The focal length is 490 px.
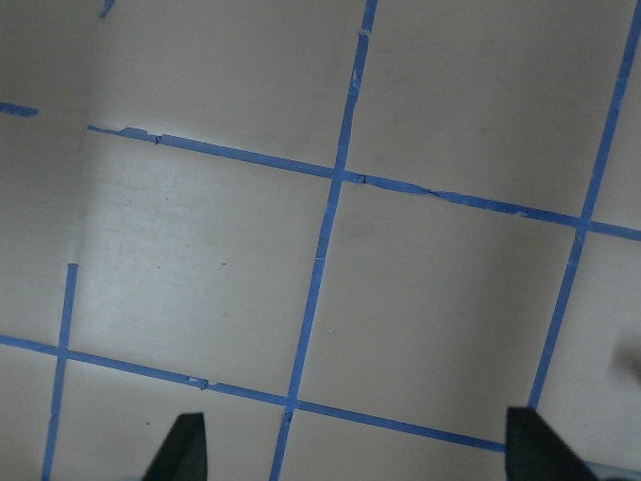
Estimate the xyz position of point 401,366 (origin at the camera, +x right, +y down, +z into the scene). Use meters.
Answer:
(0.082, 0.128, 0.500)

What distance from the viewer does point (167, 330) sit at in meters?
0.508

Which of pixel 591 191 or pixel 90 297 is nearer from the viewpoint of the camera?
pixel 591 191

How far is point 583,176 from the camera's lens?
1.530ft

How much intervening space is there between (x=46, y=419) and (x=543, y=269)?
1.772 feet

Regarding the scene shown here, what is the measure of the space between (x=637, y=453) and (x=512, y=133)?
0.348 meters

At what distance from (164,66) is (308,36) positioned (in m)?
0.141

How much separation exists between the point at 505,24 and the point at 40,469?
660 mm

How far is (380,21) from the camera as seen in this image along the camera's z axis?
1.504 ft

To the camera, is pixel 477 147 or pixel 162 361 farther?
pixel 162 361

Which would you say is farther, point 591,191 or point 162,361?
point 162,361

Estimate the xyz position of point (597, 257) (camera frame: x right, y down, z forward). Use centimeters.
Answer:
(26.6, 1.6, 47.5)

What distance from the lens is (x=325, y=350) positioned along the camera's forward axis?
19.76 inches

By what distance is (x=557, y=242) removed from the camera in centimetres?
47.6

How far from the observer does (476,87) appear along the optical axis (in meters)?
0.461

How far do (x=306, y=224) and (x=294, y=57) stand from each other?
0.158 meters

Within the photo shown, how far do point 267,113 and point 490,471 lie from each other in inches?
16.85

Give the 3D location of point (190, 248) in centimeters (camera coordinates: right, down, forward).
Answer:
(-13.0, 0.9, 49.6)

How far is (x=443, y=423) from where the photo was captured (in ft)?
1.658

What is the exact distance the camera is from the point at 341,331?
1.636 feet

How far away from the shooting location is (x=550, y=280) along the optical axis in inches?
18.93
